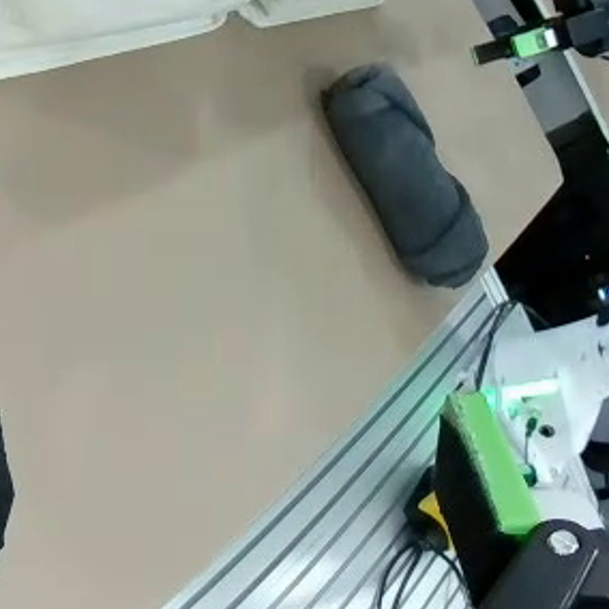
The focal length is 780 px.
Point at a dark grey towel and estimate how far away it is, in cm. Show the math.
Location: (423, 209)
Opposite edges: (350, 71), (463, 283)
Apparent span = √((463 − 350)² + (283 − 71)²) = 240 px
Actual span ≈ 21.4 cm
Distance = focal length × actual span ÷ apparent span = 780 × 21.4 ÷ 240 = 69.5 cm
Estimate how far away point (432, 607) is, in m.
0.762
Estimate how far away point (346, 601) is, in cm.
68.1
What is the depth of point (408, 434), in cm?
84.6
